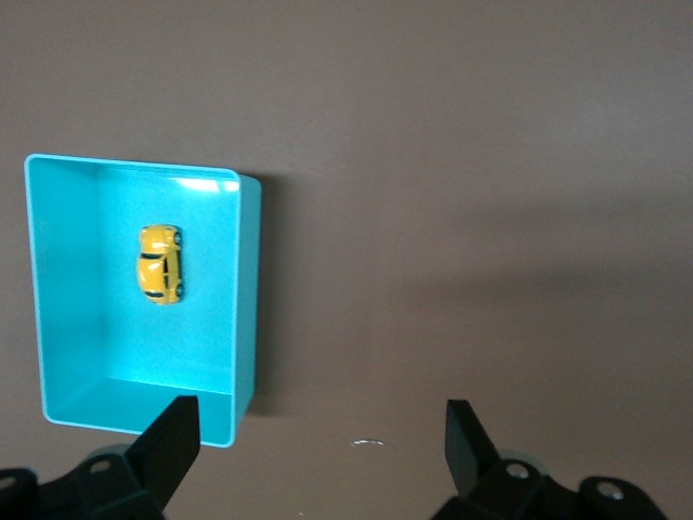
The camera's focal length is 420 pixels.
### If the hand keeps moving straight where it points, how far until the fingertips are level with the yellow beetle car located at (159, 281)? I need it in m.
0.369 m.

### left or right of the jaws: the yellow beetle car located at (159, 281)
Left.

